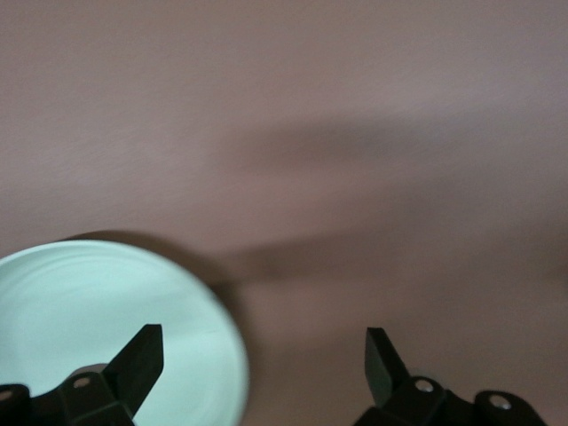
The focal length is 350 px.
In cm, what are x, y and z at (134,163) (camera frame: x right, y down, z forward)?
(-10.2, -3.5, 22.9)

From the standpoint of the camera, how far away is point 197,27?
0.218 m

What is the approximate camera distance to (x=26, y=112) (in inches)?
8.50

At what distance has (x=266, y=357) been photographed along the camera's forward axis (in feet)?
0.871

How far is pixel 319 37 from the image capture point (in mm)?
228

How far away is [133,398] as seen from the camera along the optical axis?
123 mm

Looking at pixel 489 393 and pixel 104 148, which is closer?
pixel 489 393

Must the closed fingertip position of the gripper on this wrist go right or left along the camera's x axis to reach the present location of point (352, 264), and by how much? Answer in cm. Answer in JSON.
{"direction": "right", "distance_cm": 6.0}

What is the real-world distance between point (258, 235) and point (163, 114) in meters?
0.103

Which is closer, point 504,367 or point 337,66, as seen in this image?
point 337,66

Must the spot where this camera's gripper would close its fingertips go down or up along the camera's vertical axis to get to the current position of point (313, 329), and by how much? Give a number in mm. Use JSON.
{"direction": "down", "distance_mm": 25}

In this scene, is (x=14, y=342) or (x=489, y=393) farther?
(x=14, y=342)

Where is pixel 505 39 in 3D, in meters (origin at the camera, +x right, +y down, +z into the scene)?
(0.155, -0.126, 0.242)

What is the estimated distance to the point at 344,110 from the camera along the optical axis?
0.782 ft

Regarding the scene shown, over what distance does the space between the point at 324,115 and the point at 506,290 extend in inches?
8.11

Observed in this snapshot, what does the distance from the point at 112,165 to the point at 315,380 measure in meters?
0.221

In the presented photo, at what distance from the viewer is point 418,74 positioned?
239 mm

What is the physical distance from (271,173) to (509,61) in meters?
0.190

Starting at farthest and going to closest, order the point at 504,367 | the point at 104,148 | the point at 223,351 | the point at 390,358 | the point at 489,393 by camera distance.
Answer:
the point at 504,367, the point at 223,351, the point at 104,148, the point at 390,358, the point at 489,393

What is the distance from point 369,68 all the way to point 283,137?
75mm

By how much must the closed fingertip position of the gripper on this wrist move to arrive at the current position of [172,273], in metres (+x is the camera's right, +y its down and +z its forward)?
(-0.065, -0.025, 0.063)

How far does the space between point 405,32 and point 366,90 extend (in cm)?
4.6

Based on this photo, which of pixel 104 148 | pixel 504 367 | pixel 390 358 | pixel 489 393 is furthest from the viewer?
pixel 504 367

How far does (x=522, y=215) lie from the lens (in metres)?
0.268

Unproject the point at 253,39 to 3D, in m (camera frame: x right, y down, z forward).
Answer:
(-0.022, -0.116, 0.223)

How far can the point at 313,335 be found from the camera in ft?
0.875

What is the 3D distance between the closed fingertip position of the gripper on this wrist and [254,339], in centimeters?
10.3
